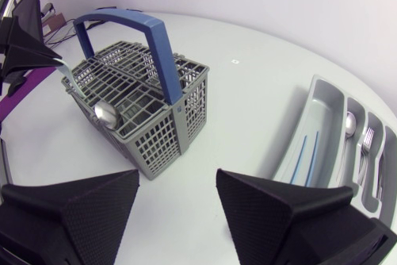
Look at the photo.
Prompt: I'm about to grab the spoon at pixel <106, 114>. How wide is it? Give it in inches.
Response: Something like 0.8 in.

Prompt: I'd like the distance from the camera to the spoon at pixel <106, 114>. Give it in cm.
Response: About 16.9 cm.

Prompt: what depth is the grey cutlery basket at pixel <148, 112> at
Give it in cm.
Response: It's about 19.2 cm away.

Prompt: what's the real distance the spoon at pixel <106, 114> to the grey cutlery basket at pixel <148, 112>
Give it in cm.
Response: Around 4.5 cm.

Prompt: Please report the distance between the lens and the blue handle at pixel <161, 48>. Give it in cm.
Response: Roughly 14.9 cm from the viewpoint.

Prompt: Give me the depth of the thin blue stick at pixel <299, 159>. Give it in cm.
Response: Approximately 25.0 cm.

